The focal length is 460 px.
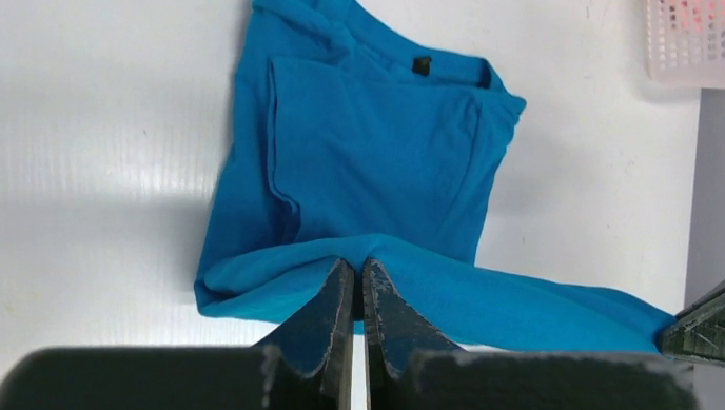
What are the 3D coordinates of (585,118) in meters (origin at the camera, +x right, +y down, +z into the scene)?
(0.245, -0.096, 0.503)

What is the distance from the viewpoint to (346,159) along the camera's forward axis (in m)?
0.342

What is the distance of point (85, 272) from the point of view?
0.259 m

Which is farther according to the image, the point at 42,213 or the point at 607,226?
the point at 607,226

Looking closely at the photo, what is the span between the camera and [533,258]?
0.465 meters

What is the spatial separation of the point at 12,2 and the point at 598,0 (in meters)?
0.536

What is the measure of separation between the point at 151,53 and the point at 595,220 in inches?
18.89

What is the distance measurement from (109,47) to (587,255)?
1.631 feet

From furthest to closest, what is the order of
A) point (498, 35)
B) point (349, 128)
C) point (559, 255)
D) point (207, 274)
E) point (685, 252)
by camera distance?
point (685, 252)
point (559, 255)
point (498, 35)
point (349, 128)
point (207, 274)

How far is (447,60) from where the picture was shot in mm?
389

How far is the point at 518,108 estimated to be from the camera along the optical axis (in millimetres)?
408

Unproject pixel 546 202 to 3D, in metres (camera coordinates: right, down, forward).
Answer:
(0.190, -0.002, 0.472)

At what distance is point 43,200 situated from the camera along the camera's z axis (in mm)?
248

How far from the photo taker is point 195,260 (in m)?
0.291

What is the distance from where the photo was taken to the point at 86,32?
10.05 inches

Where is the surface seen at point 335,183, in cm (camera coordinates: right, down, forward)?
(-2.1, -1.6, 33.8)

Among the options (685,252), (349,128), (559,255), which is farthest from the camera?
(685,252)

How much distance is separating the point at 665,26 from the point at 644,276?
1.014ft

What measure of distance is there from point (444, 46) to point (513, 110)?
8.4 centimetres

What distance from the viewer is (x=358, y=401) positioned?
117 millimetres

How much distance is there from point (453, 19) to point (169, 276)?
307 millimetres

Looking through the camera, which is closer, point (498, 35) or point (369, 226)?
point (369, 226)

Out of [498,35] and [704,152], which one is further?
[704,152]
